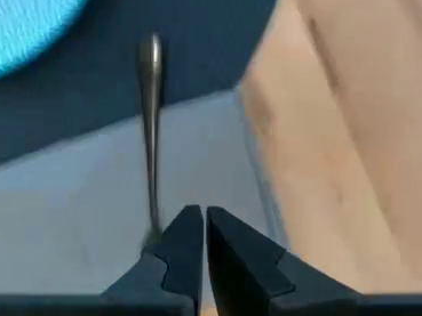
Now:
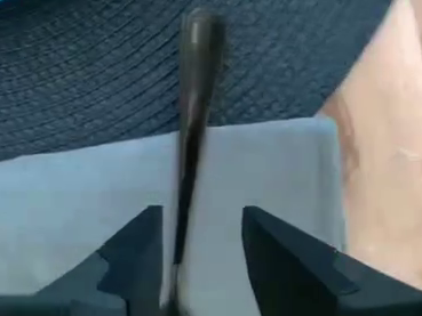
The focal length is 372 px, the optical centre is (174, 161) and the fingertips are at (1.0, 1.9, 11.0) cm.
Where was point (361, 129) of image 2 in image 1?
[271, 96]
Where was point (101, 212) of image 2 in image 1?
[103, 176]
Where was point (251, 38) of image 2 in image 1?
[182, 45]
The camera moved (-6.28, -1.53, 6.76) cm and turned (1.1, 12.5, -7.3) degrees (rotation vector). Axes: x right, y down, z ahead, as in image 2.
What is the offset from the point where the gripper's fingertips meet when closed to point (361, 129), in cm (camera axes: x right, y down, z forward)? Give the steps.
In image 1: (271, 96)
Lens distortion: small
Corrected for the turn = (271, 96) rotated by (-1.1, -12.5, 7.3) degrees = (194, 113)
Parallax in x = 194 - 361 = -167 px
Pixels from centre = 194 - 174 = 20 px
Depth = (focal length * move right - pixels from centre * move ahead) / parallax = (372 * (-6.28) - 20 * 6.76) / (-167) = (-2336.16 - 135.2) / (-167) = -2471.36 / (-167) = 14.8 cm
Right of the camera = (x - centre x) * depth / focal length = (361 - 174) * 14.8 / 372 = 7.4 cm
Down from the camera = (y - centre y) * depth / focal length = (129 - 161) * 14.8 / 372 = -1.3 cm
From the fingertips = (right, down, depth) - fingertips = (7.4, -1.3, 14.8) - (1.0, 1.9, 11.0) = (6.4, -3.2, 3.8) cm
Would closing now pinch that exact spot? no
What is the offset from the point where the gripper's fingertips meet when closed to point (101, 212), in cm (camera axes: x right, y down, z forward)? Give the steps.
In image 1: (103, 176)
Lens distortion: small
Corrected for the turn = (103, 176) rotated by (-1.1, -12.5, 7.3) degrees = (12, 169)
Parallax in x = 12 - 101 = -89 px
Pixels from centre = 12 - 174 = -162 px
Depth = (focal length * move right - pixels from centre * move ahead) / parallax = (372 * (-6.28) - (-162) * 6.76) / (-89) = (-2336.16 - (-1095.12)) / (-89) = -1241.04 / (-89) = 13.9 cm
Right of the camera = (x - centre x) * depth / focal length = (101 - 174) * 13.9 / 372 = -2.7 cm
Down from the camera = (y - centre y) * depth / focal length = (212 - 161) * 13.9 / 372 = 1.9 cm
From the fingertips = (right, down, depth) - fingertips = (-2.7, 1.9, 13.9) - (1.0, 1.9, 11.0) = (-3.7, 0.0, 2.9) cm
Would closing now pinch that exact spot? no
